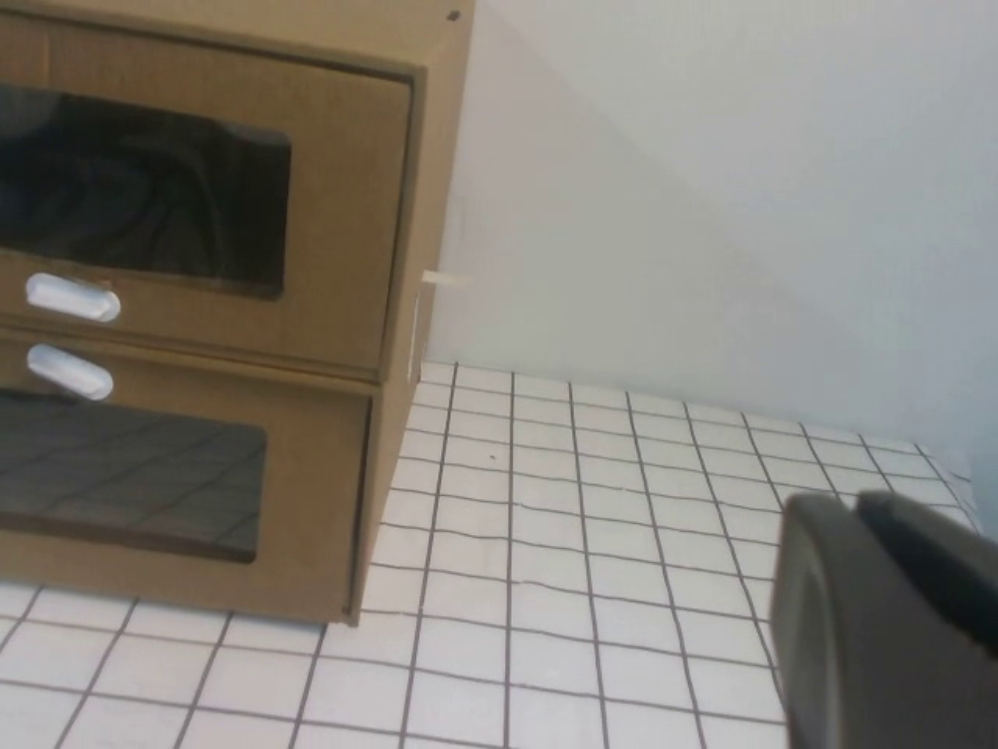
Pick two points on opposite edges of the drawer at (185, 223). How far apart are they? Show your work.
Physical span ~ 12.8 cm
Edges: (168, 347), (210, 45)
Apparent span = sqrt((210 - 168)**2 + (347 - 45)**2) = 305 px
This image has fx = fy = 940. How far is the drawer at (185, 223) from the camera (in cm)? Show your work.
Distance = focal length * physical span / apparent span = 940 * 12.8 / 305 = 39.4 cm
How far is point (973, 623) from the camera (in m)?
0.08
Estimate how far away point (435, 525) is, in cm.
60.5
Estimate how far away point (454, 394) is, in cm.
77.5
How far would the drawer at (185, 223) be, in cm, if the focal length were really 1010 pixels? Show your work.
Distance = focal length * physical span / apparent span = 1010 * 12.8 / 305 = 42.4 cm
